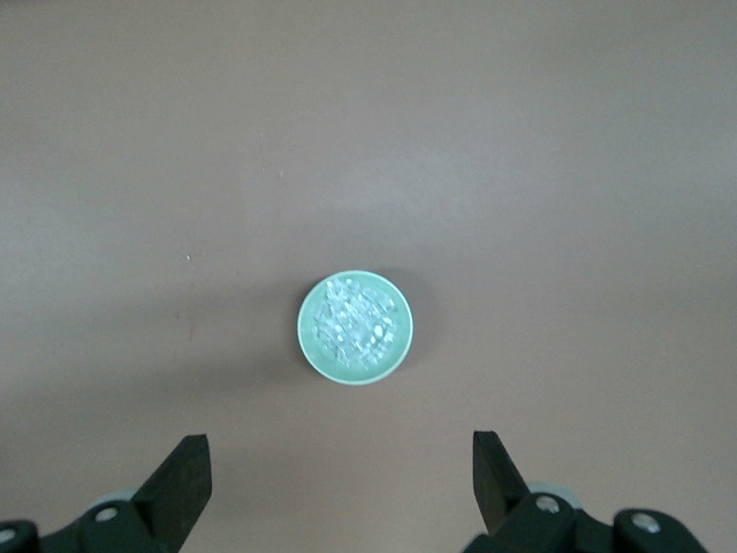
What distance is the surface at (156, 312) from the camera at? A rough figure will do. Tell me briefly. I'd say 56 centimetres.
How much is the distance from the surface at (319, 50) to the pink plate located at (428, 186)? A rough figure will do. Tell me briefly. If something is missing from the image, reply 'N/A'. N/A
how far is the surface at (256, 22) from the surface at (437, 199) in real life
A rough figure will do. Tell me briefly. Looks like 31 centimetres.
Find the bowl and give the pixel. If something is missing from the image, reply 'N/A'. (311, 346)
